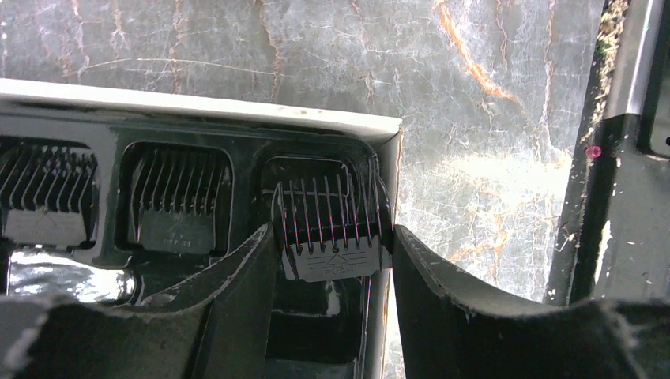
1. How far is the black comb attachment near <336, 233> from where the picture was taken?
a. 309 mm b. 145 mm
b
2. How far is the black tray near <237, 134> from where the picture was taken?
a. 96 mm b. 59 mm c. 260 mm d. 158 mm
d
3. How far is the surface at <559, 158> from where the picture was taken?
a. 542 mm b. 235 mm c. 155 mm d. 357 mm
b
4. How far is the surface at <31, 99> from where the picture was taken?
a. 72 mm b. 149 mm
b
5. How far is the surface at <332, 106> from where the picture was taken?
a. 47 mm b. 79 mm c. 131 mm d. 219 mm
d
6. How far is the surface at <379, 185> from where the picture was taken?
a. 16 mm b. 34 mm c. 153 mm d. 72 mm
c
